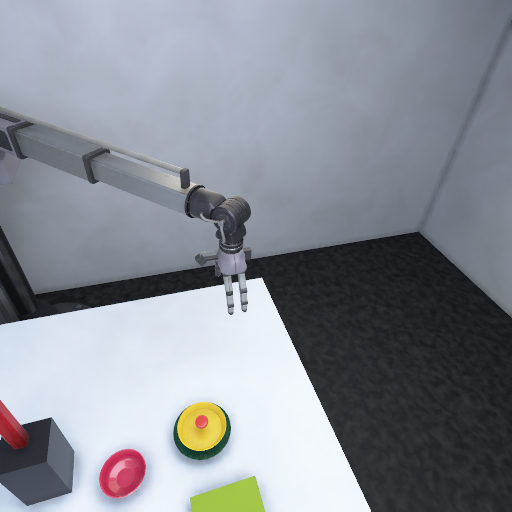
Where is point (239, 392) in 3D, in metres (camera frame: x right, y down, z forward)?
(-0.047, 0.385, 1.005)

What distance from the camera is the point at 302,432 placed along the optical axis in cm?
93.1

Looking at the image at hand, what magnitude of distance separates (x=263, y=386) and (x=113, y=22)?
1538 mm

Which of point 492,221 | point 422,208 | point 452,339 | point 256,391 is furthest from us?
point 422,208

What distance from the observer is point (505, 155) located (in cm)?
216.3

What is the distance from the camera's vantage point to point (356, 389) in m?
1.842

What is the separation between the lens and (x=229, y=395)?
996mm

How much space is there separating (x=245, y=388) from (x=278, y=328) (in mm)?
242

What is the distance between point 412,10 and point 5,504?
2461 mm

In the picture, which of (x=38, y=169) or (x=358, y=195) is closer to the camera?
(x=38, y=169)

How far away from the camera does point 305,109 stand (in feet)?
6.469

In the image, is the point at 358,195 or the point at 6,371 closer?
the point at 6,371

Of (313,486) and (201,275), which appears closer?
(313,486)

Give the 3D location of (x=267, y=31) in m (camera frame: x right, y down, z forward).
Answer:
(0.054, -1.051, 1.667)

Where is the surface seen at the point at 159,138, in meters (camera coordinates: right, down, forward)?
(-0.495, -0.603, 1.828)

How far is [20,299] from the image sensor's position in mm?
1819

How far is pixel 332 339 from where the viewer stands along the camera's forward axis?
2.075m

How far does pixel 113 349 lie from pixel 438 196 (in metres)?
2.548

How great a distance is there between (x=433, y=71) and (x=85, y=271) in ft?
7.853

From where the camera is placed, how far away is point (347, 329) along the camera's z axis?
2137 millimetres

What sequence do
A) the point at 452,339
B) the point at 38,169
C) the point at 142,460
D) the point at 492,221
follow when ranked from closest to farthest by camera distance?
the point at 142,460 → the point at 38,169 → the point at 452,339 → the point at 492,221

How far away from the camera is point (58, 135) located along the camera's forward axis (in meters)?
1.013

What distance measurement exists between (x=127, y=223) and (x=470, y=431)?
209.3 cm
